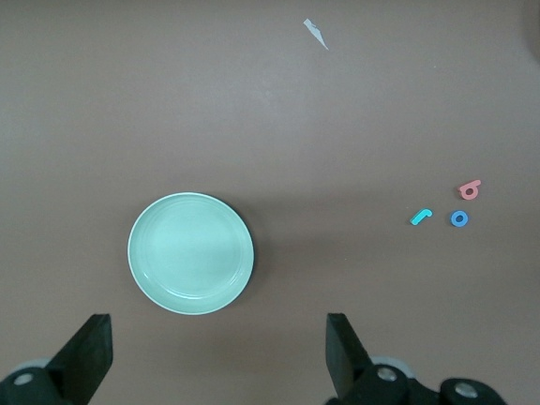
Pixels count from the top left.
1. Determine whether the green plate is narrower than 100 mm.
(a) No
(b) Yes
a
2. what depth is the green plate at
(a) 281 mm
(b) 587 mm
(c) 2561 mm
(d) 1226 mm
b
